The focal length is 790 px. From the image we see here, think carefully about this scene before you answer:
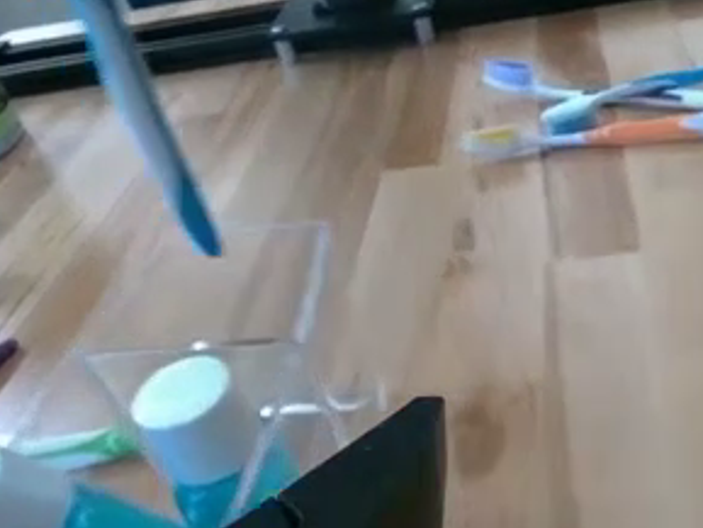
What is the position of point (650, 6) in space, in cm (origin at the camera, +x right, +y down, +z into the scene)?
(21.4, -18.7, 54.7)

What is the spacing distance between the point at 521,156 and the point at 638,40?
15.5 centimetres

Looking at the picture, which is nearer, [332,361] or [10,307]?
[332,361]

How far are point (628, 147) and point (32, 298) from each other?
0.322 m

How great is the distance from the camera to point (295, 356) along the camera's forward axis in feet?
1.127

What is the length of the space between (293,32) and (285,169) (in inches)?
7.00

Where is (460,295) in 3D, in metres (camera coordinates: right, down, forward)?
(0.048, 0.014, 0.345)

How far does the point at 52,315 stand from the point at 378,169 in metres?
0.183

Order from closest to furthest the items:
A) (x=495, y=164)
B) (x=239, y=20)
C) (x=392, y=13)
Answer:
(x=495, y=164) → (x=392, y=13) → (x=239, y=20)

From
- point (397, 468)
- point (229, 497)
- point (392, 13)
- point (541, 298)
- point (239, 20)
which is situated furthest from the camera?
point (239, 20)

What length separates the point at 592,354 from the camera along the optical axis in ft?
0.954

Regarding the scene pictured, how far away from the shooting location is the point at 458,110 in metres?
0.493

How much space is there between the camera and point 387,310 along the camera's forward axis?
352 mm

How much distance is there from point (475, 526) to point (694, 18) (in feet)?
1.365

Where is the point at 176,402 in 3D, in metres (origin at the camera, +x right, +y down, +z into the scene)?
(-0.038, 0.032, 0.189)

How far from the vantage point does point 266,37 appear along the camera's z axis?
648mm

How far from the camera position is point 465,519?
0.820 ft

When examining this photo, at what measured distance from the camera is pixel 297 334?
357 millimetres

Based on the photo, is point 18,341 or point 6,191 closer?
point 18,341

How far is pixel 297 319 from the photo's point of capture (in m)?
0.366

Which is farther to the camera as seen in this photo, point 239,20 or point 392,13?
point 239,20

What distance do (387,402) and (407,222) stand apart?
0.127m

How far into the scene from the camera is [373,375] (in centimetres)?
32.0
